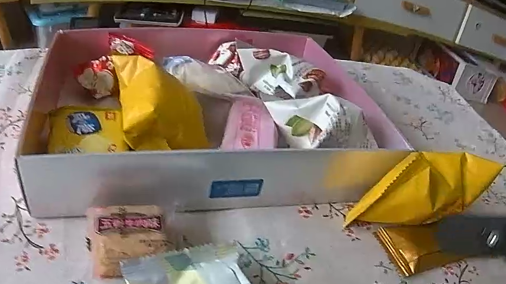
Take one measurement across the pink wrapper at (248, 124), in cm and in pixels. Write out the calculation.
Actual size: about 3.3 cm
Opposite edges: (226, 124), (274, 124)
Size in pixels = 274 - 226 = 48 px
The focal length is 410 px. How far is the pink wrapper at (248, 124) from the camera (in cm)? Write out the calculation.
Depth = focal length * actual size / size in pixels = 410 * 3.3 / 48 = 28.2 cm
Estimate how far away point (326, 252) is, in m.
0.235
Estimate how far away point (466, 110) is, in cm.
45.0
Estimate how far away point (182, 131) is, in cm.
24.6
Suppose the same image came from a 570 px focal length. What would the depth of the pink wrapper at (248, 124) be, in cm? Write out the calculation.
Depth = focal length * actual size / size in pixels = 570 * 3.3 / 48 = 39.2 cm
